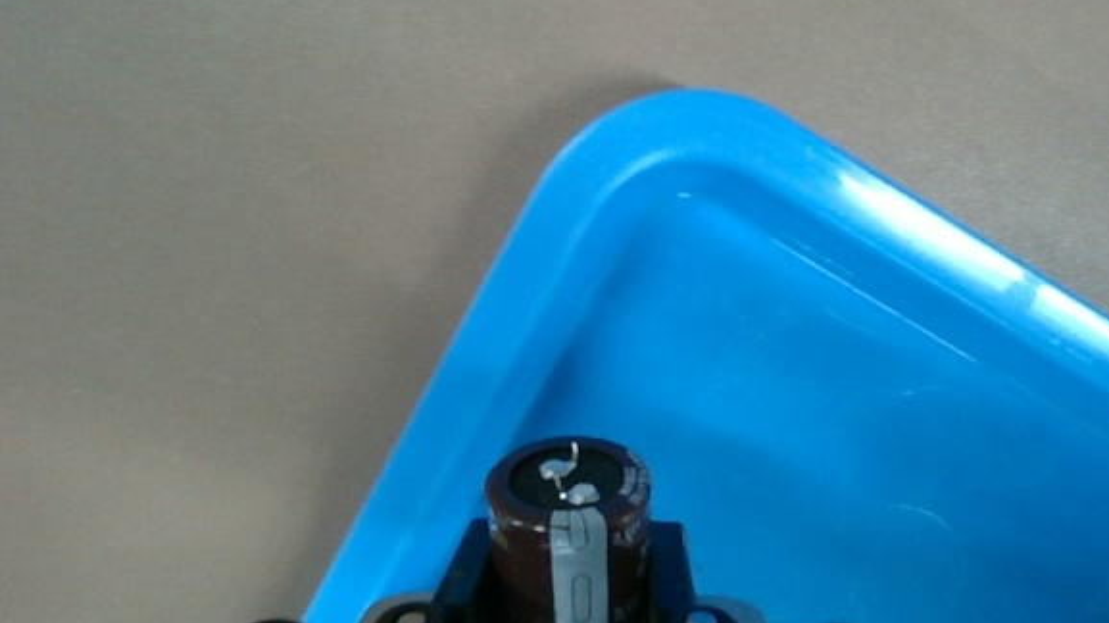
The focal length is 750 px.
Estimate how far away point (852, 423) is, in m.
0.193
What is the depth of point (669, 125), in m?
0.148
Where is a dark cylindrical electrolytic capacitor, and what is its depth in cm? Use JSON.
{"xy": [566, 497], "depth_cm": 13.2}
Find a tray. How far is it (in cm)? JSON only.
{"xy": [904, 443], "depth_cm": 19.3}
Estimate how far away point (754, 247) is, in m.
0.183
